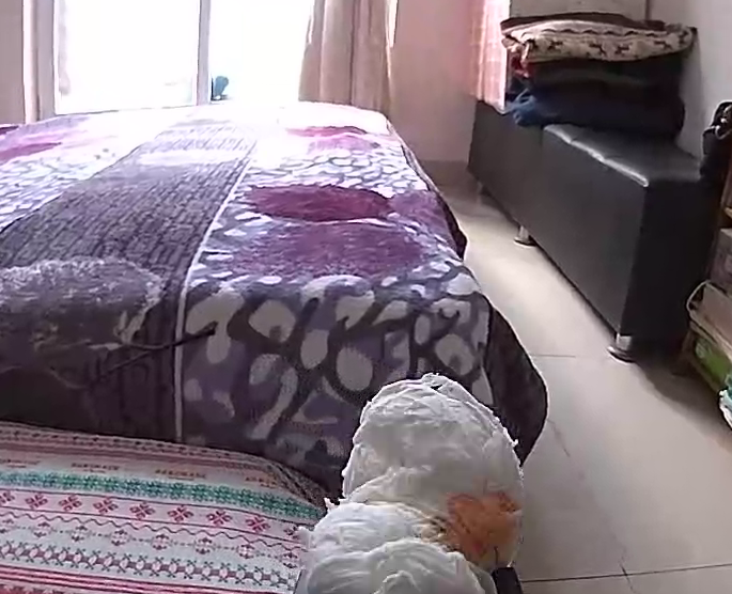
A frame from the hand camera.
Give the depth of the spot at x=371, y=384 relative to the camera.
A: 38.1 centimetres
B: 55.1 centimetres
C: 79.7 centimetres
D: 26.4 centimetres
B

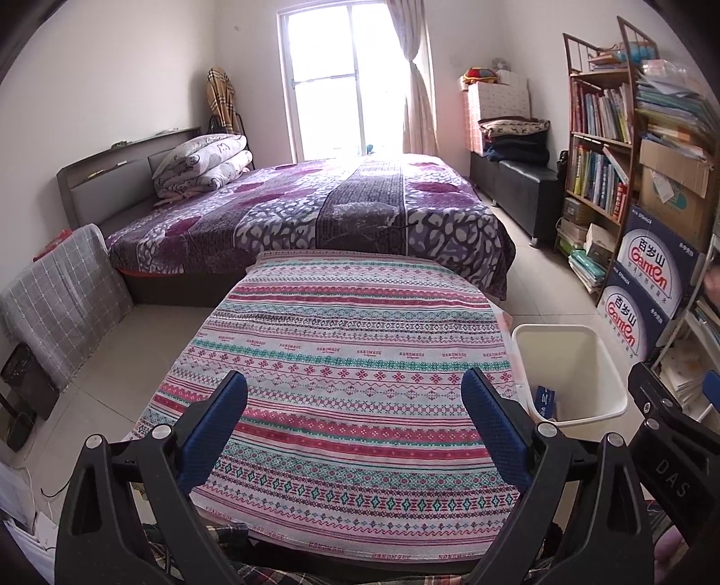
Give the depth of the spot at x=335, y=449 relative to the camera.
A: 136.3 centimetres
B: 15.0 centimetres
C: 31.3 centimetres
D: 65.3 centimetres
C

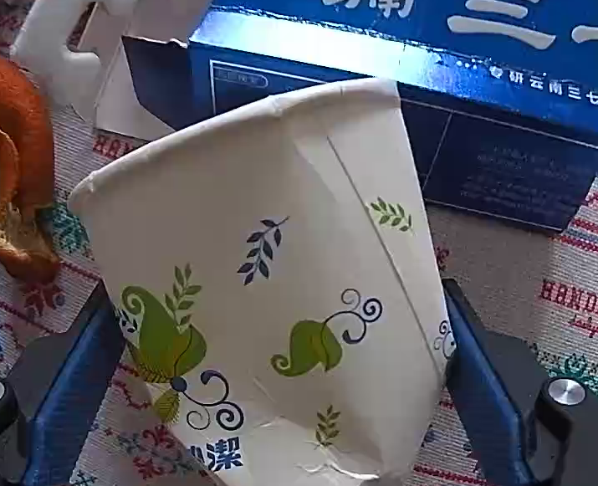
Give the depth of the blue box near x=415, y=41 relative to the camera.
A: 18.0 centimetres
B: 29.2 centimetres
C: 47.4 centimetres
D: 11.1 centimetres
D

